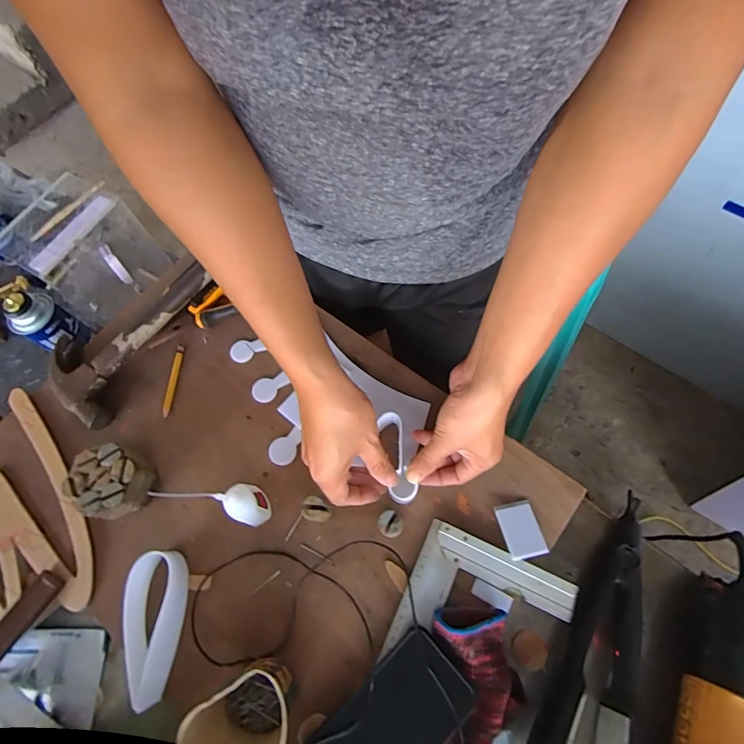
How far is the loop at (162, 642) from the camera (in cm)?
42.0
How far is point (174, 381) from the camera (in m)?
0.53
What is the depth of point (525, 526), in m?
0.44
